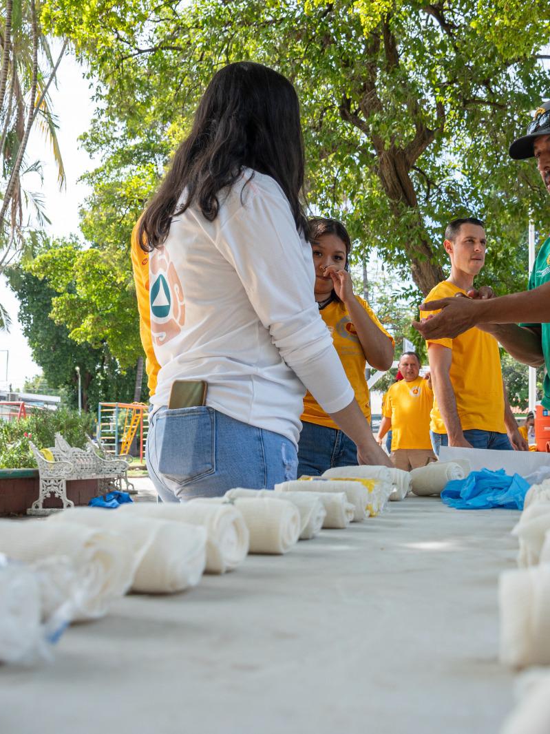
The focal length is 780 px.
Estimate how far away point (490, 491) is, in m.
2.174
